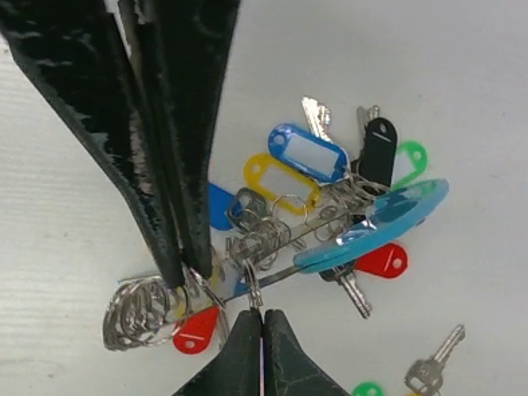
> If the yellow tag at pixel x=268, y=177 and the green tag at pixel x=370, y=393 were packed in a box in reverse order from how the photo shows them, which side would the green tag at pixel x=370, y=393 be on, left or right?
left
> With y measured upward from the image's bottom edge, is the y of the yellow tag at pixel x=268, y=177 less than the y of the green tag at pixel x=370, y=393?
no
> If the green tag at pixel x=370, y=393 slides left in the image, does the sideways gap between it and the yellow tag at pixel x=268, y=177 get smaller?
yes
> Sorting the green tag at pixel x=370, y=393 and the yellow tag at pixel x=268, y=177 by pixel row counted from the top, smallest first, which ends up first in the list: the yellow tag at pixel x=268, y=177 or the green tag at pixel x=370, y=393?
the yellow tag
